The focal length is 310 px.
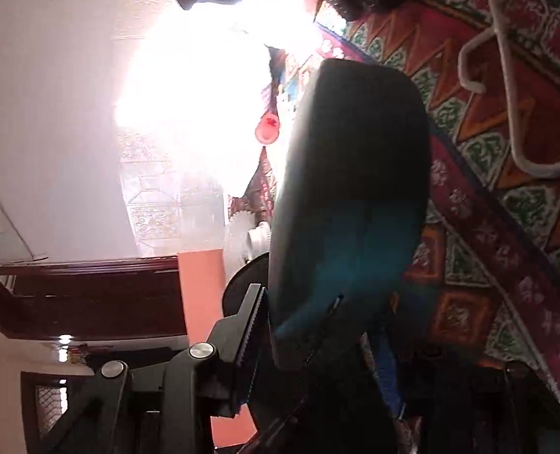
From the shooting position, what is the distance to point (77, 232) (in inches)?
34.40

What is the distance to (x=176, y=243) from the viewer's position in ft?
3.429

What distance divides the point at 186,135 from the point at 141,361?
1.586 m

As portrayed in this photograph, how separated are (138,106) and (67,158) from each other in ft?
0.865

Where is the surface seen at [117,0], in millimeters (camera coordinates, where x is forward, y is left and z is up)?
(406, 333, 428)

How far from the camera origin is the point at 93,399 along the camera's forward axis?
61 millimetres

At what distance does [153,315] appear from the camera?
1.501 metres

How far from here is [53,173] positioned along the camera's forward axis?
67.5 cm

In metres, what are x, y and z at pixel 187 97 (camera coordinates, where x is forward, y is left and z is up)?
(0.632, 0.217, 0.291)

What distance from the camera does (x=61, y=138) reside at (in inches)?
23.81

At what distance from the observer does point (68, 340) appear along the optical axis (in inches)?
54.26

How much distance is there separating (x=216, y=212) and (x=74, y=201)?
466mm

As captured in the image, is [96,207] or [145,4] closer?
[145,4]

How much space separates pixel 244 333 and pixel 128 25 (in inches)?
25.24

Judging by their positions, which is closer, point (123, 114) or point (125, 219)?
point (123, 114)

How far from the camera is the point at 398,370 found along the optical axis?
0.074m

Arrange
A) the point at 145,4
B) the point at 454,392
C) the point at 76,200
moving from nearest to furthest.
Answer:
the point at 454,392, the point at 145,4, the point at 76,200

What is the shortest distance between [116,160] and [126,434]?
80.1 cm

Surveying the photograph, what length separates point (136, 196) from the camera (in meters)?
0.829

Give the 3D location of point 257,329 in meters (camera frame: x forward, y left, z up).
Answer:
(0.101, 0.008, -0.035)

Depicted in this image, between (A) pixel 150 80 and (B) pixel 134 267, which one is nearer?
(A) pixel 150 80

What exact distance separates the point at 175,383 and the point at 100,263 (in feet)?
3.831

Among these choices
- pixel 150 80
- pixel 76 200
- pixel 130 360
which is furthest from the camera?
pixel 130 360
